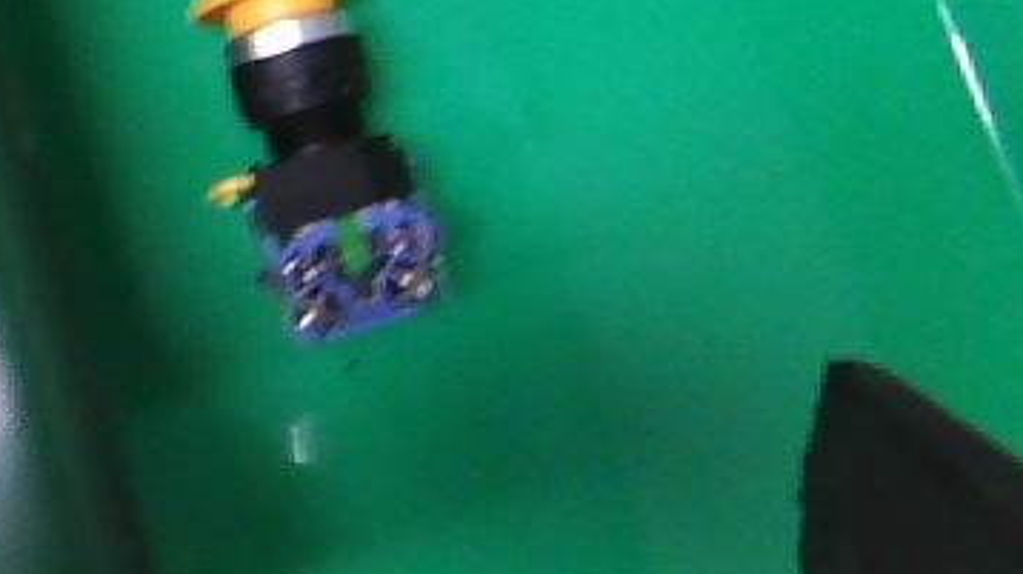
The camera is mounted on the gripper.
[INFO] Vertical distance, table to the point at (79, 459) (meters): 0.061
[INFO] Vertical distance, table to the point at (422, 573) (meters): 0.000
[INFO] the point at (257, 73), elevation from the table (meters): 0.028
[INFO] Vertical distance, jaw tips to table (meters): 0.186
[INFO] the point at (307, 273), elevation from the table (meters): 0.027
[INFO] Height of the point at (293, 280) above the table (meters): 0.026
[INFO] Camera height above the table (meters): 0.306
